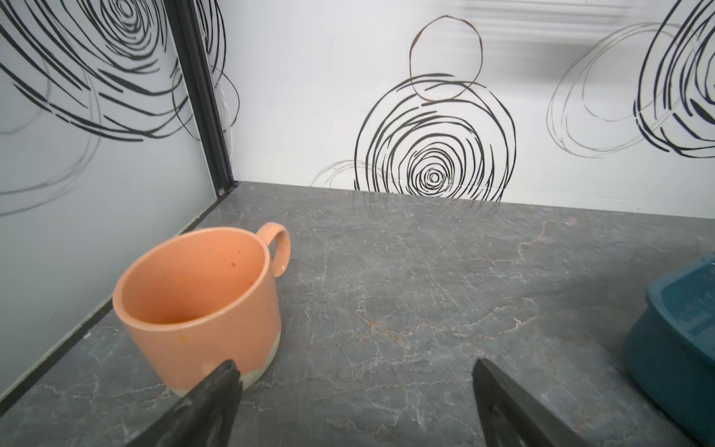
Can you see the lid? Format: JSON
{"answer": false}
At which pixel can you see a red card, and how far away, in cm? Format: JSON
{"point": null, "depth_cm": null}
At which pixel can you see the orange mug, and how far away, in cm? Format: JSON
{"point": [201, 306], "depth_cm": 21.2}
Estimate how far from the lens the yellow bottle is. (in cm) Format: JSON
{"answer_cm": null}
